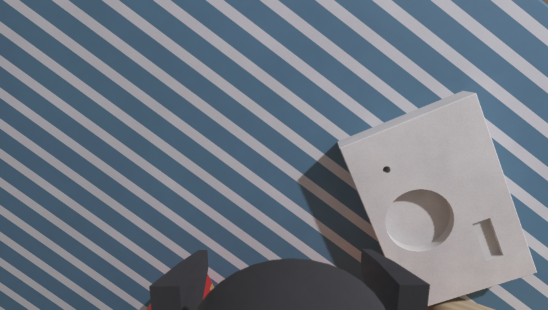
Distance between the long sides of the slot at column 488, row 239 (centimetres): 1.1 cm
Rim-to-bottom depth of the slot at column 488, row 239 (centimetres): 0.4 cm
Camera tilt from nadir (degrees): 14 degrees
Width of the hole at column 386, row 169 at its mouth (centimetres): 0.5 cm
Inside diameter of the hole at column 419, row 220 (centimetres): 4.2 cm
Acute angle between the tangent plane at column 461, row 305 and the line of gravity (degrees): 0 degrees
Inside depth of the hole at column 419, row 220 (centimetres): 0.8 cm
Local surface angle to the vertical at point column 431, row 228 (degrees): 90 degrees
